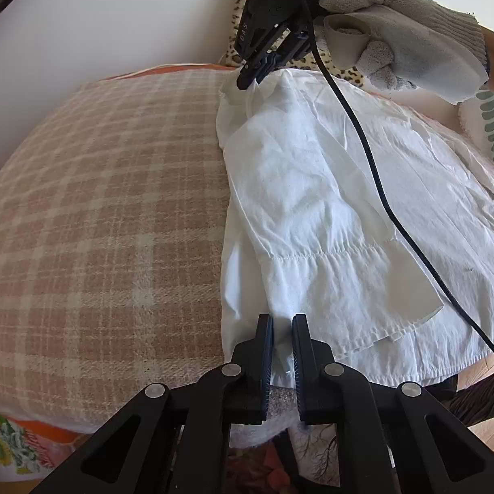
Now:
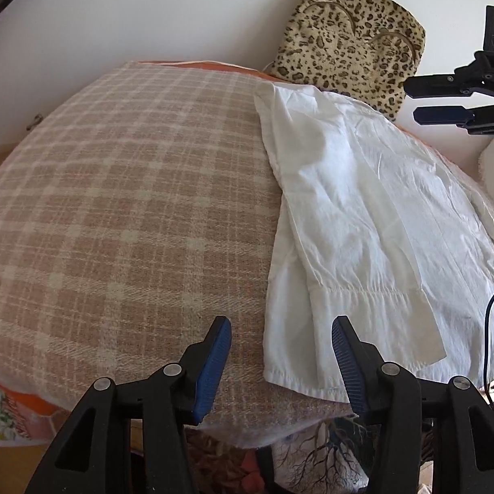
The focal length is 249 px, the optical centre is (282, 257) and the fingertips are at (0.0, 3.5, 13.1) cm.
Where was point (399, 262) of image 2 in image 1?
[367, 214]
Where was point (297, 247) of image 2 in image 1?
[239, 216]
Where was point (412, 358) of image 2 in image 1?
[400, 318]
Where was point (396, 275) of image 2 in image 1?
[365, 228]
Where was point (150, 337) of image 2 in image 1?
[106, 340]
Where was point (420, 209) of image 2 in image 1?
[396, 164]
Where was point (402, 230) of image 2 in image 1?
[365, 181]
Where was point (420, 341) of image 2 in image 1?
[406, 297]
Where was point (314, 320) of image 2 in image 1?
[267, 297]
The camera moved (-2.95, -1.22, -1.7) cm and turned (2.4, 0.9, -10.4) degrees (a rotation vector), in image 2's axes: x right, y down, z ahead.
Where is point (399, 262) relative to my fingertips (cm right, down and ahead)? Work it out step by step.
In image 1: (367, 214)
Lens distortion: too large to triangulate
Depth ~ 19.6 cm
Right of the camera ~ 10.0 cm
Down from the camera ~ 0.4 cm
From the fingertips = (right, down, depth) - fingertips = (10.0, 0.4, 19.6) - (0.0, 3.5, 13.1) = (10.0, -3.1, 6.5) cm
Between the fingers? no
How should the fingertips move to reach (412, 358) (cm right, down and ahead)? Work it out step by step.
In image 1: (400, 318)
Lens distortion: too large to triangulate
Depth ~ 14.7 cm
Right of the camera ~ 9.2 cm
Down from the camera ~ 7.0 cm
From the fingertips = (right, down, depth) - fingertips = (9.2, 7.0, 14.7) - (0.0, 3.5, 13.1) = (9.2, 3.5, 1.6) cm
Between the fingers? no
